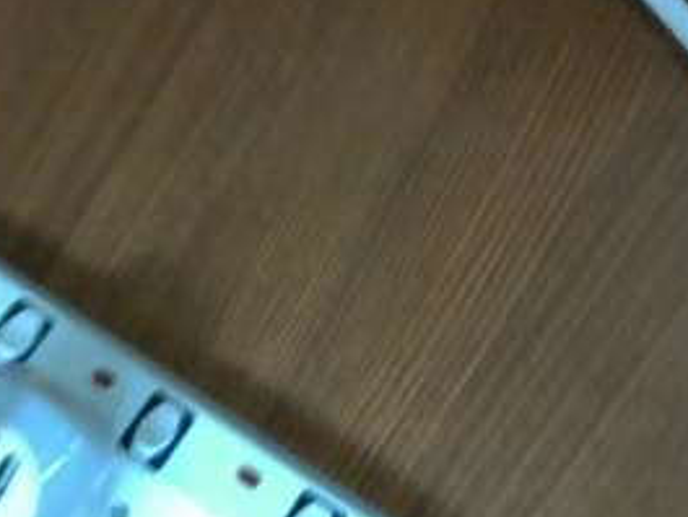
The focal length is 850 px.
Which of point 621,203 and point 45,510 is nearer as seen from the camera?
point 45,510

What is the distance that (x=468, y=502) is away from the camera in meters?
0.25

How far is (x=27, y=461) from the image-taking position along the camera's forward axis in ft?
0.71

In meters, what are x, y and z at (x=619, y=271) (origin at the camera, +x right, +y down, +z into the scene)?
(0.081, 0.004, 0.251)

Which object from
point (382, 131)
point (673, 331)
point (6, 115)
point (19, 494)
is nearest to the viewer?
point (19, 494)

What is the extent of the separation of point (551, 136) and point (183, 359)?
0.13 metres

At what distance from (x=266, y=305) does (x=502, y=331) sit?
0.243ft

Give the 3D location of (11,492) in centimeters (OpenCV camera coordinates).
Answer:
(-8.8, 6.2, 21.7)

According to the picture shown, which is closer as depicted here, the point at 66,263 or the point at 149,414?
the point at 149,414

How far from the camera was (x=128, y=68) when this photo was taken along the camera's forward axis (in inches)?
11.26

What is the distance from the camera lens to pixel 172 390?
253 millimetres

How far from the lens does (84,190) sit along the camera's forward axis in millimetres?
284

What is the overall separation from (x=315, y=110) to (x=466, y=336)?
8.6 cm

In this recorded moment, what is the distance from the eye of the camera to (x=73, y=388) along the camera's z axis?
0.819ft

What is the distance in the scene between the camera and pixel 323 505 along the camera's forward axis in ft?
0.79

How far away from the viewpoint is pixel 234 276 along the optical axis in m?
0.27

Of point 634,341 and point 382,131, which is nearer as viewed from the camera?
point 634,341

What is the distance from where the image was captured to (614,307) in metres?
0.25

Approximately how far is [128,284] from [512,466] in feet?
0.45

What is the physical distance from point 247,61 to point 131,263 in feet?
0.25

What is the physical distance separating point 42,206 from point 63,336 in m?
0.05

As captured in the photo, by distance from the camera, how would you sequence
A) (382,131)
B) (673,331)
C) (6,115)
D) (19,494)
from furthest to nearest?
(6,115) → (382,131) → (673,331) → (19,494)

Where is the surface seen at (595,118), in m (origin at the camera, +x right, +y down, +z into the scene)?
(0.075, -0.041, 0.256)
